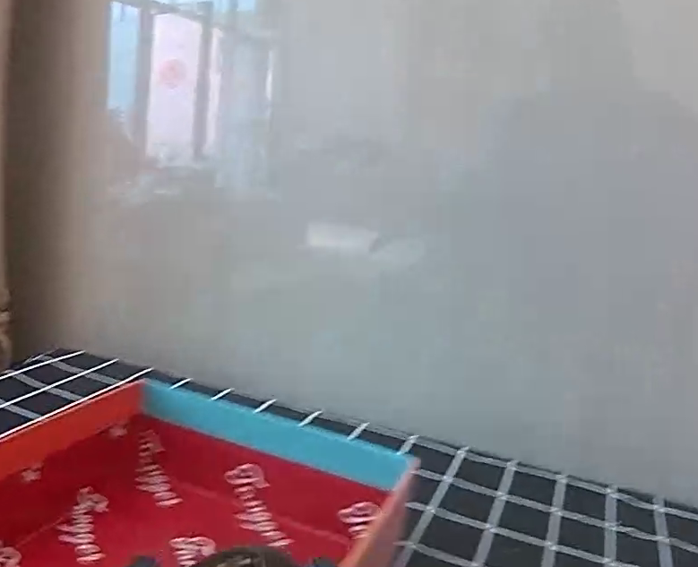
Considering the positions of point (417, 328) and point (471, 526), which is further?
point (417, 328)

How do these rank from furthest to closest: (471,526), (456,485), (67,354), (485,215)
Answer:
1. (67,354)
2. (485,215)
3. (456,485)
4. (471,526)

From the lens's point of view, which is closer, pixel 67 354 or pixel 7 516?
pixel 7 516

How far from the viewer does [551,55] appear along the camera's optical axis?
47.1 centimetres

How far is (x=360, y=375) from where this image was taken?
0.547 meters

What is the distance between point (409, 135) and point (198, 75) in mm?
196

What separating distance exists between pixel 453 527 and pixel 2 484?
9.87 inches

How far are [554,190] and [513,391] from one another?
15.7cm

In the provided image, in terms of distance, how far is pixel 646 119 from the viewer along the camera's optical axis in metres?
0.454

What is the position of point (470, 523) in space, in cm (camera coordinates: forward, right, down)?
(37.8, 7.6, 14.0)

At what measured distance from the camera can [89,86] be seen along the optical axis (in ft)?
1.980

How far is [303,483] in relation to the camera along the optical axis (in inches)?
13.39

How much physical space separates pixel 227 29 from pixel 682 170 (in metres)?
0.385

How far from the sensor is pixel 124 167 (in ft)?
1.972

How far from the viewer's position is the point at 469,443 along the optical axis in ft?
1.708

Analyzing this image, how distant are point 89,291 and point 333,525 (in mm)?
408

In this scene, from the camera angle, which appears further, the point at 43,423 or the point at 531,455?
the point at 531,455

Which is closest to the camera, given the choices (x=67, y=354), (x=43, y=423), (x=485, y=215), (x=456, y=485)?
(x=43, y=423)

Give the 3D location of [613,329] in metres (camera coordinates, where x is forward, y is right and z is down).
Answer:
(0.478, 0.201, 0.027)

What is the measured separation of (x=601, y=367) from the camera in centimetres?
48.3

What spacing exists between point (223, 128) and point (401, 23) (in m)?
0.178

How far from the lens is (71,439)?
1.022 ft

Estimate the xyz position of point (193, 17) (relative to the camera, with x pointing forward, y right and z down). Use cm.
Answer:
(56.0, -12.9, -24.5)
